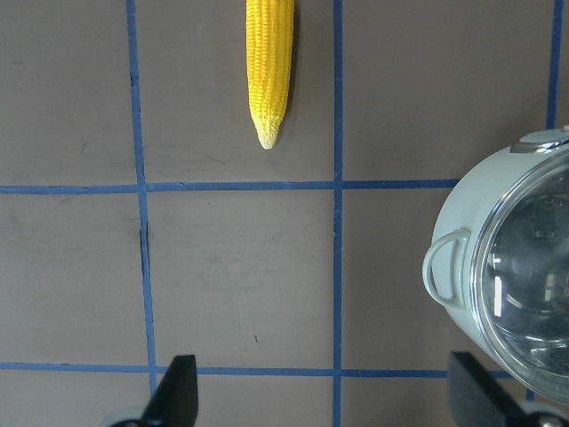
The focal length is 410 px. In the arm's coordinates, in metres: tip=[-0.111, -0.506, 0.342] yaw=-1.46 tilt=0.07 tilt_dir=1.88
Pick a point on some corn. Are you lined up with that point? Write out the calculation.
Corn: at (269, 17)
Spot straight below the gripper: (317, 228)
Error right in the picture: about -0.050 m
Error up in the picture: about 0.233 m
Picture right, in the arm's axes = (cos(yaw), sin(yaw)) = (cos(-1.46), sin(-1.46)) = (0.111, -0.994)
Picture up, in the arm's axes = (-sin(yaw), cos(yaw)) = (0.994, 0.111)
Move = error right * picture right + error up * picture up = -0.050 * (0.111, -0.994) + 0.233 * (0.994, 0.111) = (0.226, 0.076) m
New position = tip + move = (-0.111, -0.506) + (0.226, 0.076) = (0.115, -0.430) m
Distance to move = sqrt(0.226^2 + 0.076^2) = 0.238 m
Lined up (within 0.02 m)? 0.238 >= 0.02, so no
